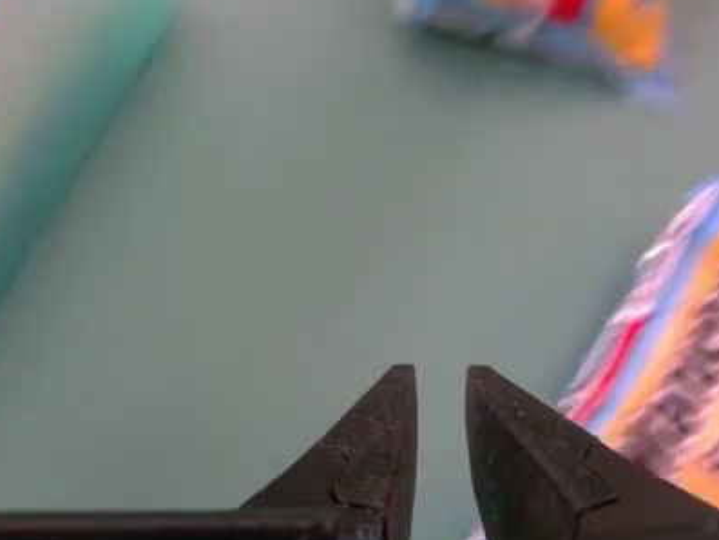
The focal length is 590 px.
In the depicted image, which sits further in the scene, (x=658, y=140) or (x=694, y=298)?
(x=658, y=140)

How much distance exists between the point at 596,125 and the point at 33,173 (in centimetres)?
18.5

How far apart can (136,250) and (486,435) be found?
12.6 cm

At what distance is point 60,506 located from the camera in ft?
0.479

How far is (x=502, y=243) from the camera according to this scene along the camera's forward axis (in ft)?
0.620

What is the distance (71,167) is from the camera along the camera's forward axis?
182 millimetres

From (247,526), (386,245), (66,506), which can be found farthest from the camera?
(386,245)

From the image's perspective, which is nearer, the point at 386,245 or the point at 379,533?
the point at 379,533

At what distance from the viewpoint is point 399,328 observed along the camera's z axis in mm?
174

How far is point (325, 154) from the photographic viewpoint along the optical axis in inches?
7.68

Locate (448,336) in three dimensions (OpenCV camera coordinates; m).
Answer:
(0.027, 0.020, 0.174)

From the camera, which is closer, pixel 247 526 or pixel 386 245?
pixel 247 526

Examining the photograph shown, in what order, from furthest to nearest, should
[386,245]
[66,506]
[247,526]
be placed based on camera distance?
1. [386,245]
2. [66,506]
3. [247,526]

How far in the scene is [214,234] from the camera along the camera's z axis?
0.180 m

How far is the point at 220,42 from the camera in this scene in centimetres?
20.9

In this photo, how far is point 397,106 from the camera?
0.677 feet

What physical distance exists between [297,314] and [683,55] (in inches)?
7.50

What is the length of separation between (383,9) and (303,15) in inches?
1.19

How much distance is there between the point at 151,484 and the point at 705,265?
0.521ft

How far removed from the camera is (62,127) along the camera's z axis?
174 mm

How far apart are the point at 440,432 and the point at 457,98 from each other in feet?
0.387

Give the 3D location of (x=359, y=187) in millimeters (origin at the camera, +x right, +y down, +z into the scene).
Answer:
(0, -27, 191)

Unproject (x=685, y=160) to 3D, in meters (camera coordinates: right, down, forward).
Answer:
(0.121, -0.041, 0.211)
